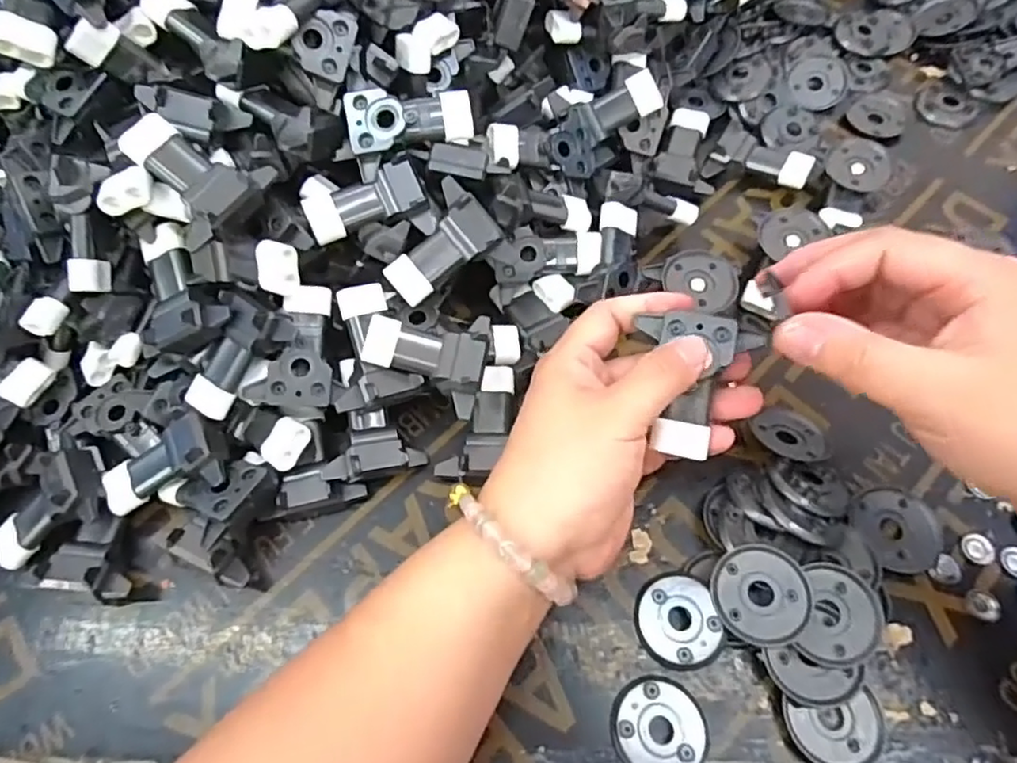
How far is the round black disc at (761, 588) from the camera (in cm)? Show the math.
Opposite edges: (761, 543), (761, 646)
Real size ≈ 4.8 cm
Size in the image = 646 - 543 = 103 px
Focal length ≈ 630 px
Distance from the camera = focal length · real size / size in the image = 630 · 4.8 / 103 = 29.4 cm
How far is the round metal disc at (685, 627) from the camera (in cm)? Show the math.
Opposite edges: (680, 573), (680, 670)
Real size ≈ 4.7 cm
Size in the image = 670 - 573 = 97 px
Distance from the camera = focal length · real size / size in the image = 630 · 4.7 / 97 = 30.5 cm
